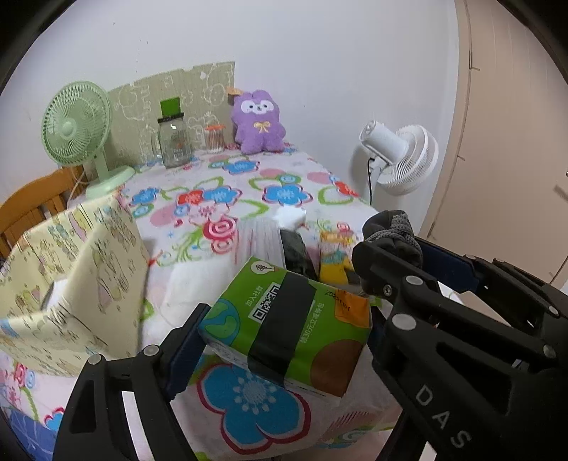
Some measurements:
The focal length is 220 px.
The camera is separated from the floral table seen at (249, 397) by 0.131 meters.
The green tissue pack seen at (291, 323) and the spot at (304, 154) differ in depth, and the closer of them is the green tissue pack seen at (291, 323).
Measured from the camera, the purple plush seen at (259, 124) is 0.506 meters away.
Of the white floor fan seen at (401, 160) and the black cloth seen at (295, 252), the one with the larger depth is the white floor fan.
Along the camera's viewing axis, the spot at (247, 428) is 0.112 meters out.
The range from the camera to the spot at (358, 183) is 0.898 meters.
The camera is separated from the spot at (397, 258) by 0.091 meters.
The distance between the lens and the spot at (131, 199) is 0.370 meters.
